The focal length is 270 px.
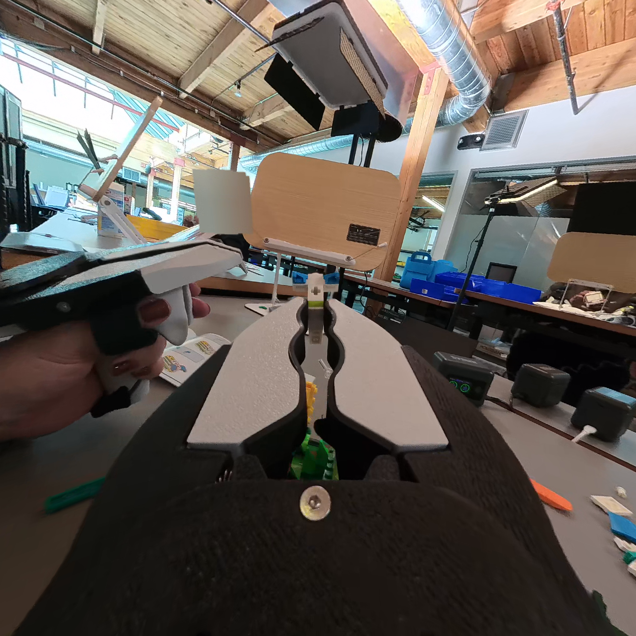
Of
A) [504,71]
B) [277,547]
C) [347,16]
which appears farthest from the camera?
[504,71]

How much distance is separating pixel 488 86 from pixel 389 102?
901 millimetres

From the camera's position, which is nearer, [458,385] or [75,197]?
[458,385]

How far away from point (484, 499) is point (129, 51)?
695.8 centimetres

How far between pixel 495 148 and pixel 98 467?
4.575 metres

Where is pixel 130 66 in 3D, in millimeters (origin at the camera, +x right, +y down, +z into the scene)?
(-3192, -4293, 4548)

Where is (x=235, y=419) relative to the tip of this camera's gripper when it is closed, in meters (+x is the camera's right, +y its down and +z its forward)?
(-0.021, 0.035, -0.075)

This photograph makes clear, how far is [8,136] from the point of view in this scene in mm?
890

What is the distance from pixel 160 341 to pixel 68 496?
9.6 centimetres

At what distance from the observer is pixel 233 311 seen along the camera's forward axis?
0.594m

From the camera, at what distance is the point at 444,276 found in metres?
2.078

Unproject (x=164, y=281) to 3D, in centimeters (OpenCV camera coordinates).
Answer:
(-8.5, -2.0, 14.8)

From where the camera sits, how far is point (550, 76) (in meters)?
2.963

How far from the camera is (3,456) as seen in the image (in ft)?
0.544

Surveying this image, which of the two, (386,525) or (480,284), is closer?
(386,525)

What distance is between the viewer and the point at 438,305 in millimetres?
1813

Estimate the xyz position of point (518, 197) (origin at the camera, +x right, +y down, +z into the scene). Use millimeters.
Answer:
(1029, -617, 1372)

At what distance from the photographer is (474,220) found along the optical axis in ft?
11.910

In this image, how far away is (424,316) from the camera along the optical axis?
5.996ft

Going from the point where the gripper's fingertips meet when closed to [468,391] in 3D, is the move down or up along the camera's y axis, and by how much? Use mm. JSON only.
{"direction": "down", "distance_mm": 111}

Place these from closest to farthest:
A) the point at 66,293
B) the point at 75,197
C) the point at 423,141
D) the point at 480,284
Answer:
the point at 66,293
the point at 480,284
the point at 423,141
the point at 75,197

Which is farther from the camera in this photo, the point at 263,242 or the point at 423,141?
the point at 423,141

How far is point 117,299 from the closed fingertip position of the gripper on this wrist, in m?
0.106

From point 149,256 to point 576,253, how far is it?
173.3 centimetres

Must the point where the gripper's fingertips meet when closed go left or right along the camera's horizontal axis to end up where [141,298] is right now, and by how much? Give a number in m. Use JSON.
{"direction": "left", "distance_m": 0.097}

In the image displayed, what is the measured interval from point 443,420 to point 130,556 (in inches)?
2.72

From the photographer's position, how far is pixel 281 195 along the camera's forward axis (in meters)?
0.625
